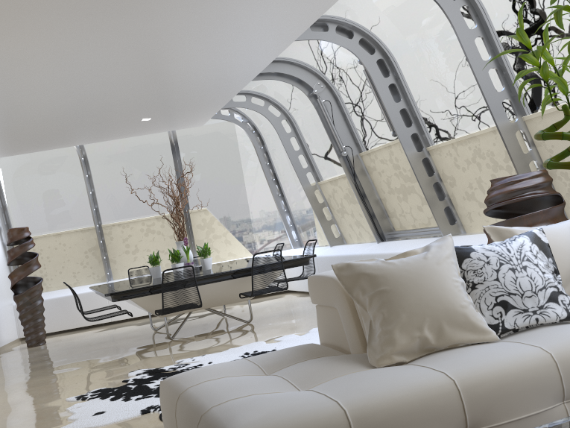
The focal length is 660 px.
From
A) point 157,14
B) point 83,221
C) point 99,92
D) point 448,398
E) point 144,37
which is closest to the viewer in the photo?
point 448,398

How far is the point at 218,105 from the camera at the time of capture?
8853 mm

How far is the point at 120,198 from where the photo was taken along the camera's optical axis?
452 inches

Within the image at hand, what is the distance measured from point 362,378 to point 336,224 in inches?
301

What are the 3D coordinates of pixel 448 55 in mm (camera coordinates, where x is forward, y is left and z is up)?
(6413, -1572, 1526)

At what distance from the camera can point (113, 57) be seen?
5.90m

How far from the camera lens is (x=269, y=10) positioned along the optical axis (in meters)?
5.39

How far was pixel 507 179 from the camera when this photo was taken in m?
4.91

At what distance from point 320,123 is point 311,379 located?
22.5 ft

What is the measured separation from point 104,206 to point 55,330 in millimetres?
2270

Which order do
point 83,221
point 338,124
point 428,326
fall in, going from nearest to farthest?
point 428,326 < point 338,124 < point 83,221

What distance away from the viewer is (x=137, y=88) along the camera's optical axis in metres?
7.17

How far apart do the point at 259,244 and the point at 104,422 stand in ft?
24.9

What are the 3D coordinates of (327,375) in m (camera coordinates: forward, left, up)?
(2.84, -0.18, -0.69)

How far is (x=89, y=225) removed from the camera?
1150 centimetres

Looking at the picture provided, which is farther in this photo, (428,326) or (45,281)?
(45,281)

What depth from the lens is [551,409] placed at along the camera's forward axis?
8.52 feet

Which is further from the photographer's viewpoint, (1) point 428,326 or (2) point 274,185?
(2) point 274,185

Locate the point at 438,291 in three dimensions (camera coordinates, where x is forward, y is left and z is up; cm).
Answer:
(292, -67, -34)

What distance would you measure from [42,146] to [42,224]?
7.39 feet

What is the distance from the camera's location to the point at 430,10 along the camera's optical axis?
20.5 feet

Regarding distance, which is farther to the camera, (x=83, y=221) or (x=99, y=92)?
(x=83, y=221)

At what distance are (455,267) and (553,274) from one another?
1.64 feet
